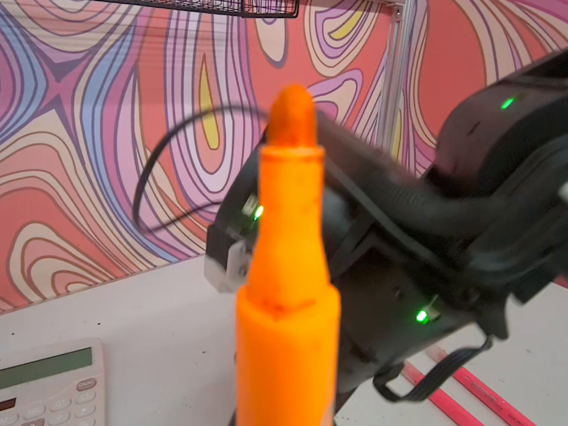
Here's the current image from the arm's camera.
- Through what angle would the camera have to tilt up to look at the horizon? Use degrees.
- 22°
